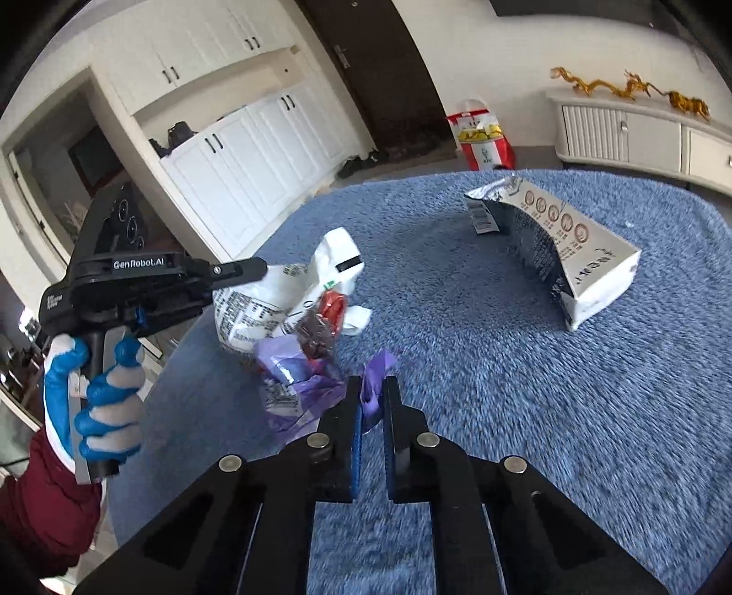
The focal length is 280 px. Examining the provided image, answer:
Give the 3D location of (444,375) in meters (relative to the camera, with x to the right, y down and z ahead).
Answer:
(0.040, 0.035, 0.149)

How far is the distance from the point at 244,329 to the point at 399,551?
7.12 inches

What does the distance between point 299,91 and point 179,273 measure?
94.18 inches

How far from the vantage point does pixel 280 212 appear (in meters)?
1.862

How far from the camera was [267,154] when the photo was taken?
1.675m

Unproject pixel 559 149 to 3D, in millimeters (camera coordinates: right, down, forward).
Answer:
(813, -703, 871)

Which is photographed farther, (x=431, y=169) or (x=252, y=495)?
(x=431, y=169)

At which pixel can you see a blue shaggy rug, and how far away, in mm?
(503,366), 136 mm

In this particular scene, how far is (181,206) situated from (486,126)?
5.502ft

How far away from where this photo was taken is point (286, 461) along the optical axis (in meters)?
0.069

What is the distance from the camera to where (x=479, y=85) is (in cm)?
100.8

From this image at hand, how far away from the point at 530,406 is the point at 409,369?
72 millimetres

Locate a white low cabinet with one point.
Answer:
[641,133]

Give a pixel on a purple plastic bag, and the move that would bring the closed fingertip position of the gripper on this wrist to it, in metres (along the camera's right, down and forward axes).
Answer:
[375,371], offset (0.001, -0.009, -0.001)

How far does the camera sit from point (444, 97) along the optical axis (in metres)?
1.180

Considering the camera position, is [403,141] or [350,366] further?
[403,141]

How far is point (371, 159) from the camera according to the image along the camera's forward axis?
1.997 metres

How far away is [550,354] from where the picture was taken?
126 millimetres

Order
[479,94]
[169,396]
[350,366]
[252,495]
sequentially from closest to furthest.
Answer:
[252,495] < [350,366] < [169,396] < [479,94]

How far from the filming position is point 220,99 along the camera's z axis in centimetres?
144.0
